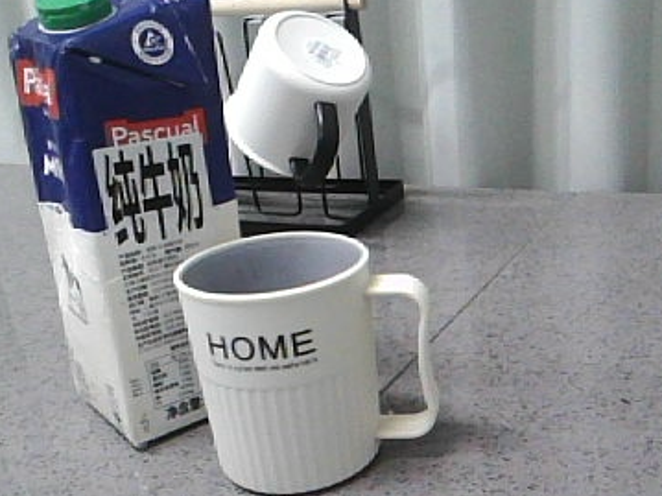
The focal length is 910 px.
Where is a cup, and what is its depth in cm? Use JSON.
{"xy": [279, 310], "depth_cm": 35.7}
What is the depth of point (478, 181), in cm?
80.9
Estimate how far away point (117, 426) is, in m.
0.456
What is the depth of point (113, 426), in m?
0.466
